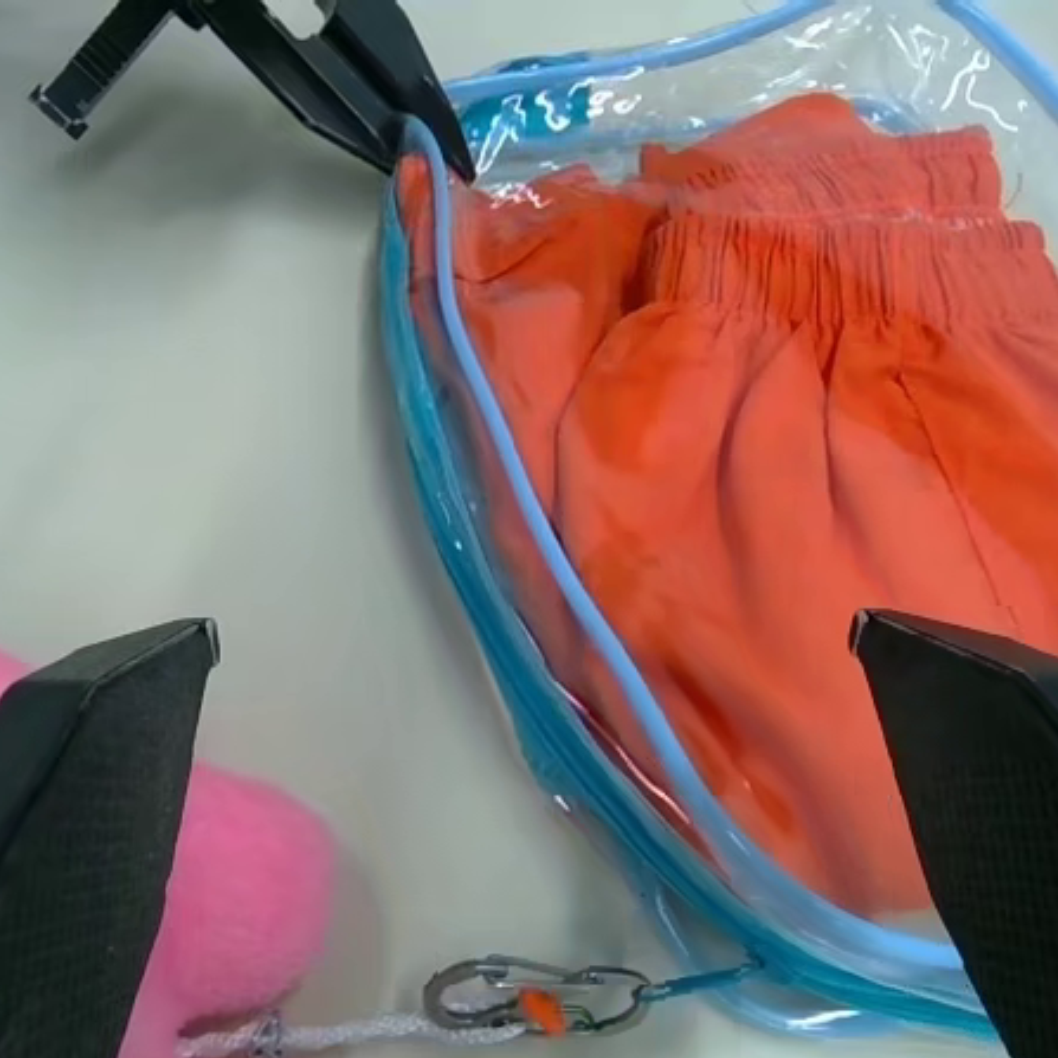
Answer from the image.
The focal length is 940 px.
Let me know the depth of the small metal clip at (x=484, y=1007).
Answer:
~15 cm
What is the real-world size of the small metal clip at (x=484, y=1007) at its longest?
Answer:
~3 cm
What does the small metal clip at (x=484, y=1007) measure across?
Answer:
~1 cm
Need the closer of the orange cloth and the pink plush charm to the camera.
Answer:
the pink plush charm
